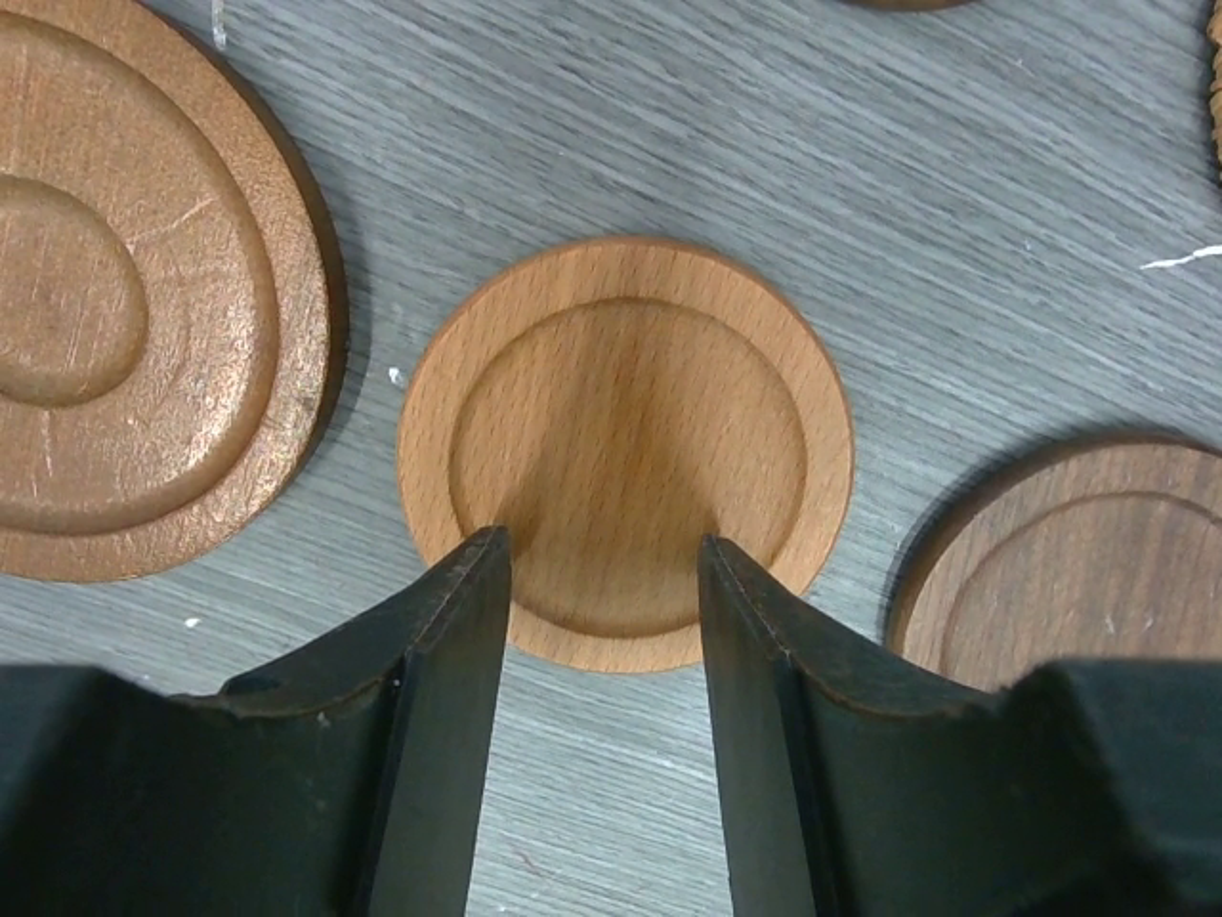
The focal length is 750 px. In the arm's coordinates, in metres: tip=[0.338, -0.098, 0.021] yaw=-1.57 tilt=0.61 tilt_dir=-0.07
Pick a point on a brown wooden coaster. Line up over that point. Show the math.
Brown wooden coaster: at (625, 400)
Going straight down, the gripper lands at: (598, 539)
Gap right in the image ≈ 0.004 m
Gap up in the image ≈ 0.029 m
Image right, in the arm's axes = (cos(yaw), sin(yaw)) = (cos(-1.57), sin(-1.57)) = (0.001, -1.000)
Image up, in the arm's axes = (-sin(yaw), cos(yaw)) = (1.000, 0.001)
Move = gap right · image right + gap up · image up = 0.004 · (0.001, -1.000) + 0.029 · (1.000, 0.001) = (0.029, -0.004) m
Goal = tip + move = (0.338, -0.098) + (0.029, -0.004) = (0.367, -0.102) m
Length of the move = √(0.029² + (-0.004)²) = 0.029 m
Already lined up (within 0.02 m)? 0.029 ≥ 0.02, so no
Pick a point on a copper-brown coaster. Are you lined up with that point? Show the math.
Copper-brown coaster: at (1089, 554)
Going straight down, the gripper lands at: (598, 539)
Gap right in the image ≈ 0.102 m
Gap up in the image ≈ -0.003 m
Image right, in the arm's axes = (cos(yaw), sin(yaw)) = (cos(-1.57), sin(-1.57)) = (0.001, -1.000)
Image up, in the arm's axes = (-sin(yaw), cos(yaw)) = (1.000, 0.001)
Move = gap right · image right + gap up · image up = 0.102 · (0.001, -1.000) + (-0.003) · (1.000, 0.001) = (-0.003, -0.102) m
Goal = tip + move = (0.338, -0.098) + (-0.003, -0.102) = (0.335, -0.200) m
Length of the move = √((-0.003)² + (-0.102)²) = 0.102 m
Lined up (within 0.02 m)? 0.102 ≥ 0.02, so no
